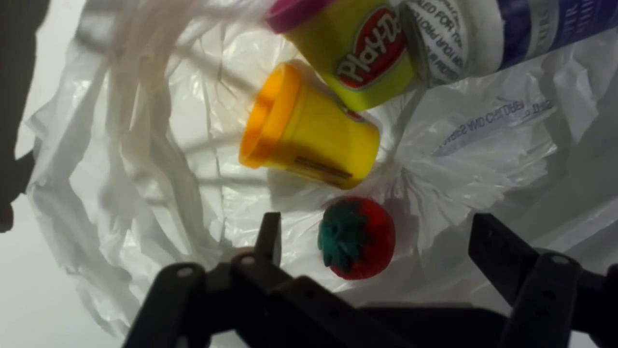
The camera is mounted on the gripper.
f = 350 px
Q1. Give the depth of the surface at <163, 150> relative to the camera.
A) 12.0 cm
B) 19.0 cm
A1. B

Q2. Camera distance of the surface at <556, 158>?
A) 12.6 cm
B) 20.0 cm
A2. B

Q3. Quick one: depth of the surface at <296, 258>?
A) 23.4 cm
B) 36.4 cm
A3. A

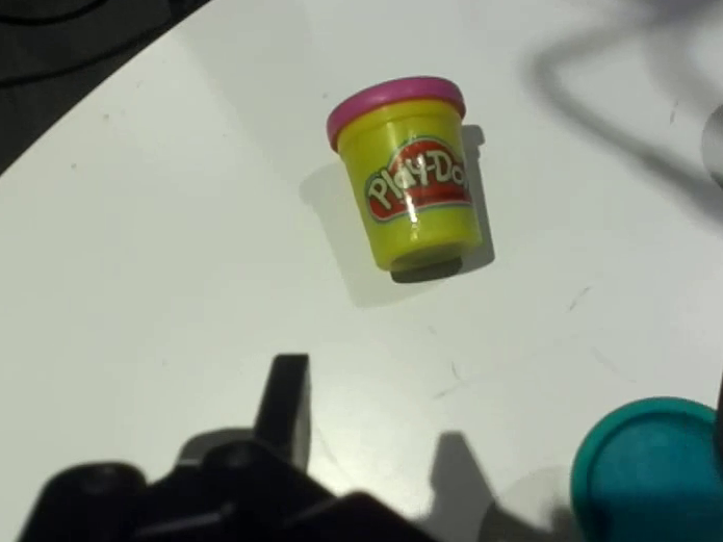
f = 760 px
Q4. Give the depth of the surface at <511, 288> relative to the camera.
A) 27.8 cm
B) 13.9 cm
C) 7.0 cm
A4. A

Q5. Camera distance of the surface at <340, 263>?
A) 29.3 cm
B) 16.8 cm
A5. A

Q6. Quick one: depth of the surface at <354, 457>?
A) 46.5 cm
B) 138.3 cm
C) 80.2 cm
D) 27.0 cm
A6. D

